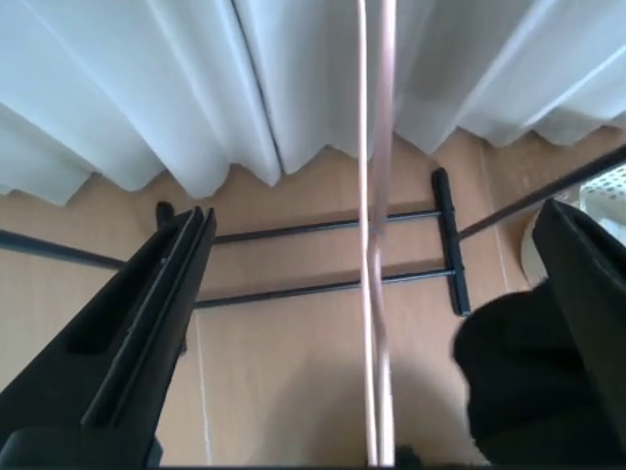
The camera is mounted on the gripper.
| the surface at 446,402 ↔ the surface at 405,349 distance (m) | 0.17 |
| the surface at 488,270 distance from viewpoint (m) | 1.21 |
| sensor-to-surface at 446,402 distance (m) | 1.14 |
| the surface at 405,349 distance from viewpoint (m) | 1.17 |
| the surface at 310,448 distance from lens (m) | 1.12 |
| the surface at 454,318 depth value (m) | 1.18 |
